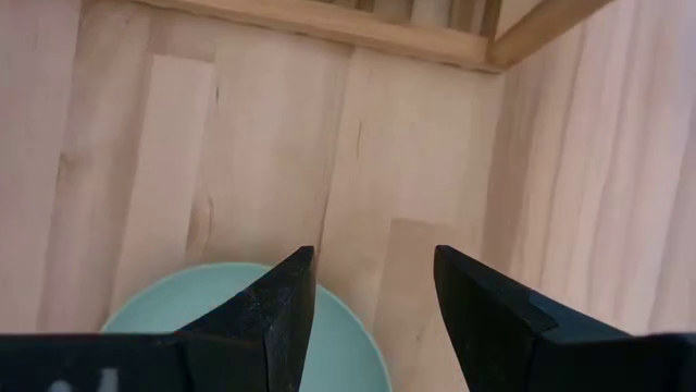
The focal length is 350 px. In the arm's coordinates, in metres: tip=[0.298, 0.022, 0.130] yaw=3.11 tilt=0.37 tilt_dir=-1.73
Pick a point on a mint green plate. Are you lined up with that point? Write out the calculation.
Mint green plate: at (344, 364)
Going straight down, the gripper lands at: (351, 227)
Error right in the image ≈ -0.005 m
Error up in the image ≈ -0.093 m
Image right, in the arm's axes = (cos(yaw), sin(yaw)) = (cos(3.11), sin(3.11)) = (-1.000, 0.032)
Image up, in the arm's axes = (-sin(yaw), cos(yaw)) = (-0.032, -1.000)
Move = error right * image right + error up * image up = -0.005 * (-1.000, 0.032) + (-0.093) * (-0.032, -1.000) = (0.008, 0.093) m
New position = tip + move = (0.298, 0.022) + (0.008, 0.093) = (0.306, 0.115) m
Length of the move = sqrt(0.008^2 + 0.093^2) = 0.093 m
Lined up (within 0.02 m)? 0.093 >= 0.02, so no
